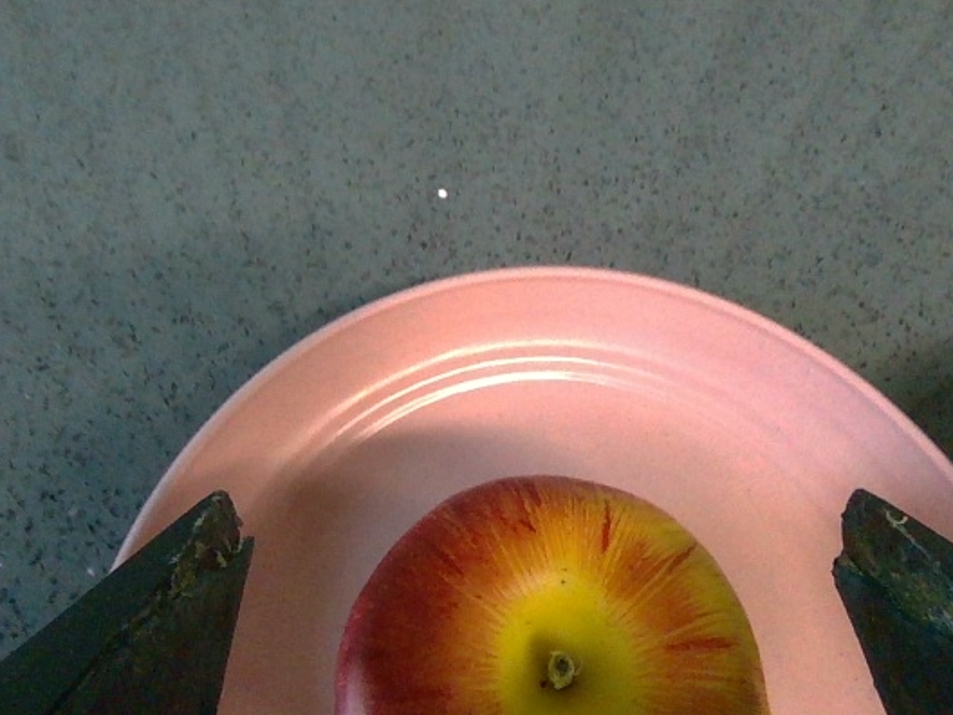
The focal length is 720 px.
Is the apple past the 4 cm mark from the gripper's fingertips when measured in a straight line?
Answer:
no
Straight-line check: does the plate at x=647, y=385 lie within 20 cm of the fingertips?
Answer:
yes
